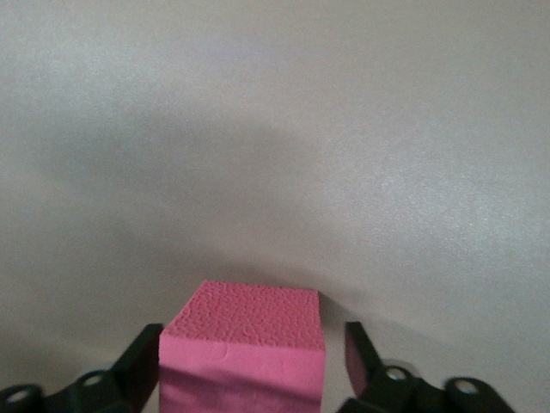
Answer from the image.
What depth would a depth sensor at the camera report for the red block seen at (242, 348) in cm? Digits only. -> 11.3
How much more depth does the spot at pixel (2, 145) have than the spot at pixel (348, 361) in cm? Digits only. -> 2.6
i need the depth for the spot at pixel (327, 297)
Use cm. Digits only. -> 16.9
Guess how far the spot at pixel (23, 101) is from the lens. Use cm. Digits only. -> 16.6
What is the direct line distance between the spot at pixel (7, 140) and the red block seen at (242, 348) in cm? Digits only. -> 16.1
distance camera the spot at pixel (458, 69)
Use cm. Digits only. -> 15.3
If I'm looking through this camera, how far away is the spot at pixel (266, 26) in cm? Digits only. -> 15.5
